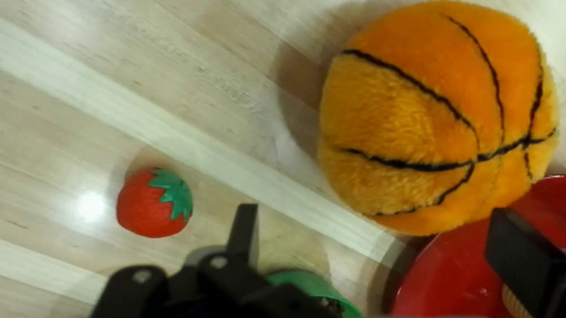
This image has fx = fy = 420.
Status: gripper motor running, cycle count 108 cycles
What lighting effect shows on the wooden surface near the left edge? a bright spot of glare
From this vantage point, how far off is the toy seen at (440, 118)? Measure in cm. 19.8 cm.
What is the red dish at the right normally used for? holding or serving food
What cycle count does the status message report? The status message reports 108 cycles.
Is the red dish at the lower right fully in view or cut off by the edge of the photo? cut off by the edge
